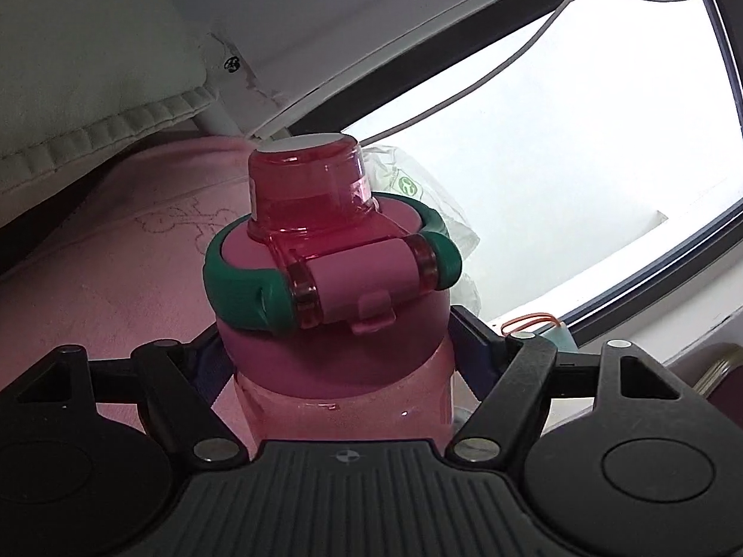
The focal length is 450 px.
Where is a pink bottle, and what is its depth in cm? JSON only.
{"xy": [325, 288], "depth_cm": 9.2}
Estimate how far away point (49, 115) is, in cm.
16.3
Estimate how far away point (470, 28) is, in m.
0.47
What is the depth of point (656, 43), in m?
0.48
